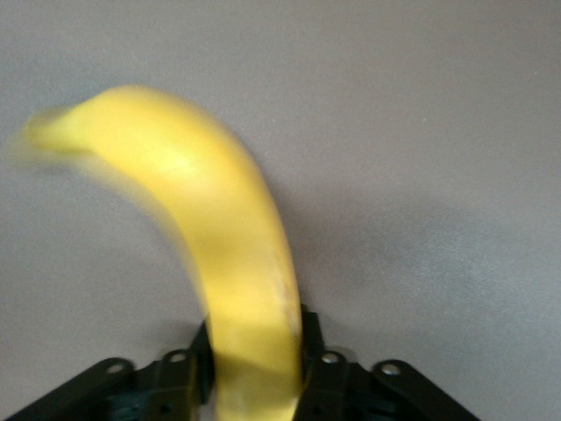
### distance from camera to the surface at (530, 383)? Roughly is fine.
16cm

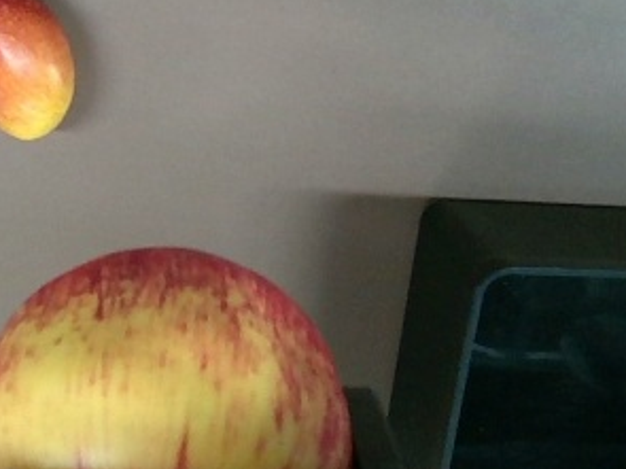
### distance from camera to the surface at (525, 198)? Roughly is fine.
47cm

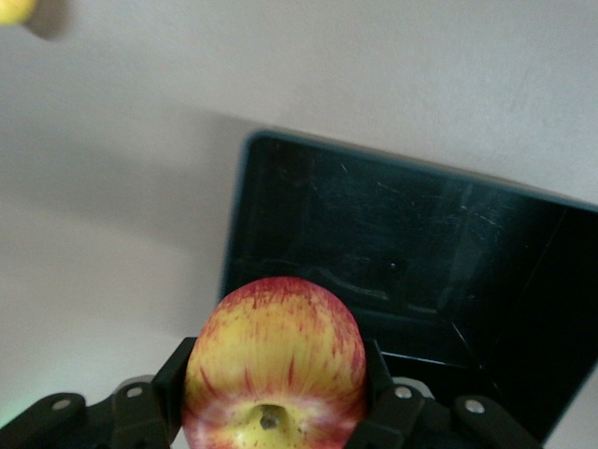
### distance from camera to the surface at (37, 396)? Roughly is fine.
43cm

